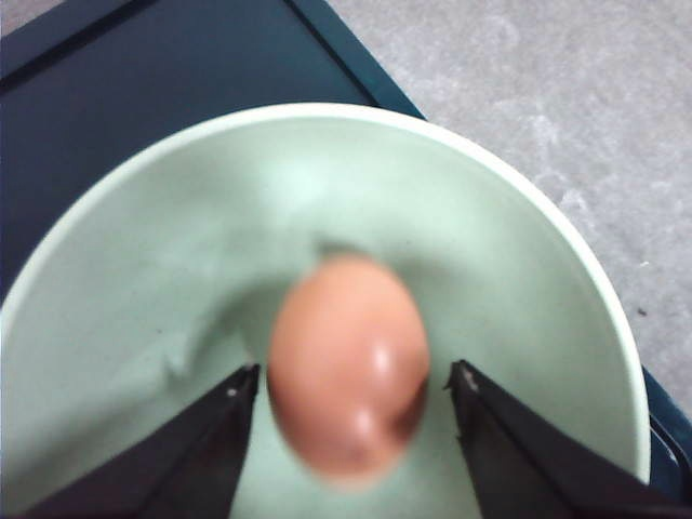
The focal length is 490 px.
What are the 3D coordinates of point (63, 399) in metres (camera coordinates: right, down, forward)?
(-0.065, 0.031, 0.108)

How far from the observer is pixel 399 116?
11.3 cm

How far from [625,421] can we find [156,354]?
114 millimetres

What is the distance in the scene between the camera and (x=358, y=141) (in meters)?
0.117

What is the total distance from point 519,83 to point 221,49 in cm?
11.1

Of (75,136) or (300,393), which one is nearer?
(300,393)

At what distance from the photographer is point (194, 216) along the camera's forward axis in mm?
121

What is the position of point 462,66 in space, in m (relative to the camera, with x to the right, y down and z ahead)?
(0.039, -0.073, 0.187)

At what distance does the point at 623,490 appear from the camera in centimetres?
7.3

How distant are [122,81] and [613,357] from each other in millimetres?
169

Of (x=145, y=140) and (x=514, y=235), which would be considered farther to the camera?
(x=145, y=140)

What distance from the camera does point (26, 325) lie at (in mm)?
100

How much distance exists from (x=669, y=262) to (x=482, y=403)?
0.124m

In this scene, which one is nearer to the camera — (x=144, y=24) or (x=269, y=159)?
(x=269, y=159)

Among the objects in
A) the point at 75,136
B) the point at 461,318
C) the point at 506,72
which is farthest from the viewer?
the point at 506,72

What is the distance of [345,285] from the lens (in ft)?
0.387

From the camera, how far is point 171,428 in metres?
0.092

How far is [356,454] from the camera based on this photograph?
0.107 meters

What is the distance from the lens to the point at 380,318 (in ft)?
0.374

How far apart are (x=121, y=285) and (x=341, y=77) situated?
10.6cm

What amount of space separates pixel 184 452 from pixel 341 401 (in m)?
0.034

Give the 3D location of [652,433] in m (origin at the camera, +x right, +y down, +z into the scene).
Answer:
(0.098, 0.058, 0.165)

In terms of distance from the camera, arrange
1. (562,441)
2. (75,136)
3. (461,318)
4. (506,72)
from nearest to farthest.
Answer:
(562,441) → (461,318) → (75,136) → (506,72)
